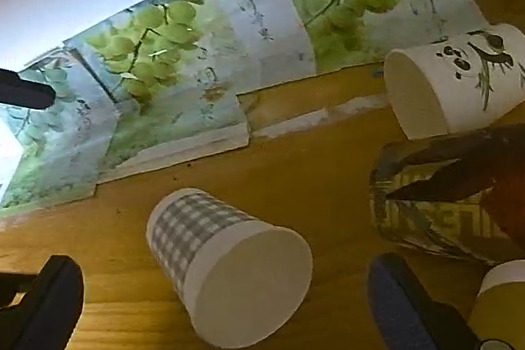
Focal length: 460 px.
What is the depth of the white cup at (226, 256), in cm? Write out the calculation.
Physical size ~ 6.3 cm
Endpoints: (195, 330), (245, 214)
Apparent size = sqrt((245 - 195)**2 + (330 - 214)**2) = 126 px
Depth = focal length * physical size / apparent size = 460 * 6.3 / 126 = 23.0 cm
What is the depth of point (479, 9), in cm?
33.1
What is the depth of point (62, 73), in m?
0.437
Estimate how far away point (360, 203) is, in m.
0.269
